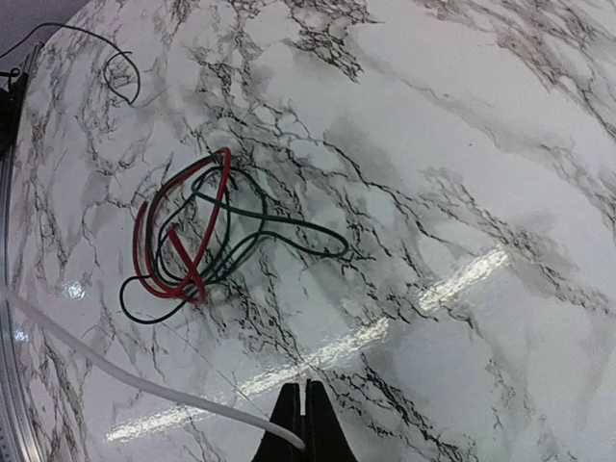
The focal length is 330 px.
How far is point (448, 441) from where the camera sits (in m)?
0.12

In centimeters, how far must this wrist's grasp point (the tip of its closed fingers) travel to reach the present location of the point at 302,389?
6.0

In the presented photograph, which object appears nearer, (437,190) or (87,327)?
(437,190)

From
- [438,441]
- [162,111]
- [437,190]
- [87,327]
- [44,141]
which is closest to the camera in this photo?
[438,441]

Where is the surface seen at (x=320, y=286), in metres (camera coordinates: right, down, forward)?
(0.010, 0.028, 0.160)

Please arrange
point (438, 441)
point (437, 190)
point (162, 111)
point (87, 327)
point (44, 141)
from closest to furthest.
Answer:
point (438, 441) → point (437, 190) → point (87, 327) → point (162, 111) → point (44, 141)

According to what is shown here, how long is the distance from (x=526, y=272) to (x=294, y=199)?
0.12 metres

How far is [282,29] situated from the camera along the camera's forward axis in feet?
0.72

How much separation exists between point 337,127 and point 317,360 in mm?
125

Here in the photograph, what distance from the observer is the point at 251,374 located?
0.516ft

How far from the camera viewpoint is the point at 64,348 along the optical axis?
0.21 metres

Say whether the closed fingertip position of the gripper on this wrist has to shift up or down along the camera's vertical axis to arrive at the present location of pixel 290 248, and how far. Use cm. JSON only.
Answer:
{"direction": "up", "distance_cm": 4.2}

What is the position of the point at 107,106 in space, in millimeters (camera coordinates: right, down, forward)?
(-186, -118, 269)

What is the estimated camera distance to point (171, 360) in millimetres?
174

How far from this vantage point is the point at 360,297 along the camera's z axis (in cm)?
15.2

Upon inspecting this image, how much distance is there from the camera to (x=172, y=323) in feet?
0.59

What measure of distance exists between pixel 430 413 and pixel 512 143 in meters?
0.14

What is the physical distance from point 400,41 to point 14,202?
16.97 inches

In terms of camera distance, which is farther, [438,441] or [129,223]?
[129,223]

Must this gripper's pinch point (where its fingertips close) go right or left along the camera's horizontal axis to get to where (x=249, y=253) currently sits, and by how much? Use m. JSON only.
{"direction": "left", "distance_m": 0.028}

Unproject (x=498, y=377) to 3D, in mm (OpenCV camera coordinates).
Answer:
(90, 67, 121)

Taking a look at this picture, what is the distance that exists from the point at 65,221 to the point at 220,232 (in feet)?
0.56

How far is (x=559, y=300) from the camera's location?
121mm

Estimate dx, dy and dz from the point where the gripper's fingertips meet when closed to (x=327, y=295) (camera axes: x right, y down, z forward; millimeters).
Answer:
(12, -20, 64)

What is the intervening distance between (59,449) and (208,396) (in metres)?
0.18

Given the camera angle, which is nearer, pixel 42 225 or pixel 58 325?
pixel 58 325

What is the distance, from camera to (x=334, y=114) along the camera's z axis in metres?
0.18
